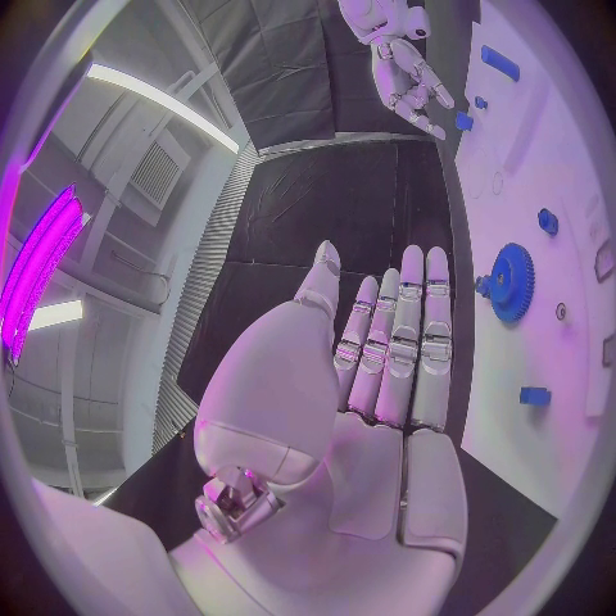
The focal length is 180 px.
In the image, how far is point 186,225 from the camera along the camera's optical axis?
1.543m

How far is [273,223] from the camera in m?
0.967

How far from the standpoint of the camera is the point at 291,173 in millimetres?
1019

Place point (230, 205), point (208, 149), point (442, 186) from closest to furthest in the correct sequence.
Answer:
point (442, 186) < point (230, 205) < point (208, 149)

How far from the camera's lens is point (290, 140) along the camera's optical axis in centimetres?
105.0

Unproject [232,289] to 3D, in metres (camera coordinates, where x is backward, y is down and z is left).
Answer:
(-0.979, -0.095, 0.467)

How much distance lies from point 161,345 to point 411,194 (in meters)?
2.140

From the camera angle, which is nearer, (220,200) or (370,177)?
(370,177)

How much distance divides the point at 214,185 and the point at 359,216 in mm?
1632

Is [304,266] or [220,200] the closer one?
[304,266]

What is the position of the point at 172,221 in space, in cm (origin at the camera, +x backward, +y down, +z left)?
(-166.8, -88.1, 172.8)

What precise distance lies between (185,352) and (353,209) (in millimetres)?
1384

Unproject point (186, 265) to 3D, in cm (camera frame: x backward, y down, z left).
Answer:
(-139.9, -34.0, 118.9)

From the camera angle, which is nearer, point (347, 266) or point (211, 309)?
point (347, 266)

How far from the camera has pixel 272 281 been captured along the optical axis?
2.862 feet

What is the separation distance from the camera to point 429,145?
0.726 metres

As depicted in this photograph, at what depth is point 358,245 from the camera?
0.743 metres

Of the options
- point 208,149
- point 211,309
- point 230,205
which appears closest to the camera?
point 211,309

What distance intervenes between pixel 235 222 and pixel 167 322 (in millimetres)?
1021

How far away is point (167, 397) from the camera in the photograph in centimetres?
110.1

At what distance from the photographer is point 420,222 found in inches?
26.00

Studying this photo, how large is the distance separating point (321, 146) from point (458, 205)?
1.095m

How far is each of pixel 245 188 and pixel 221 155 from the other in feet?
3.438
